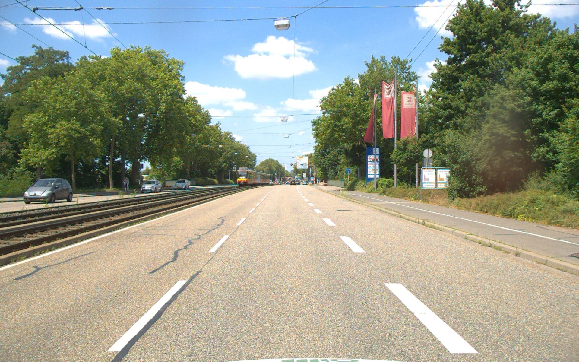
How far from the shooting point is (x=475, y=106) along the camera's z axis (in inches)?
1289

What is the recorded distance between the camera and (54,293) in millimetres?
6392

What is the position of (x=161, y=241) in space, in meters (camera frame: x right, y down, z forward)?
(-3.16, 1.44, 11.59)

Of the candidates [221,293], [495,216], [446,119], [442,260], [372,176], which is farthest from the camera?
[372,176]

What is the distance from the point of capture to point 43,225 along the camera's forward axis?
1615cm

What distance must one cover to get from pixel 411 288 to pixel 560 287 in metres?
2.23

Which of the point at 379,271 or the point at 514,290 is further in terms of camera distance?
the point at 379,271

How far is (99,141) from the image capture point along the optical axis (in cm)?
4842

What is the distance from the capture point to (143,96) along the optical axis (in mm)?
57421

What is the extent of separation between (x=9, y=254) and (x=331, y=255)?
589cm

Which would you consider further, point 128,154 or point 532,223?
point 128,154

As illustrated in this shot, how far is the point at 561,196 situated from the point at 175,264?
12461 millimetres

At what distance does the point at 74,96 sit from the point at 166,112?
70.1 ft

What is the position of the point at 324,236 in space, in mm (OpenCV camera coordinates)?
(795, 1458, 12696)

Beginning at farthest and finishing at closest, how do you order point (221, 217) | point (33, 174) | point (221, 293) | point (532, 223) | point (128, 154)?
1. point (128, 154)
2. point (33, 174)
3. point (221, 217)
4. point (532, 223)
5. point (221, 293)

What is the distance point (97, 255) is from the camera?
31.0 feet

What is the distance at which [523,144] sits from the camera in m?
26.2

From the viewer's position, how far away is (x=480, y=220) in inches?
634

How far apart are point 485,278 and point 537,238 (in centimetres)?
480

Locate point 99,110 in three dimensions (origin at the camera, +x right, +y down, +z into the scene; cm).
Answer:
(-2007, -661, 5024)

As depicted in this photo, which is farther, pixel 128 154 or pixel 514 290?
pixel 128 154

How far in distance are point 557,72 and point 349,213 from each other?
12.0m

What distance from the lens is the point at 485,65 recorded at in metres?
33.0
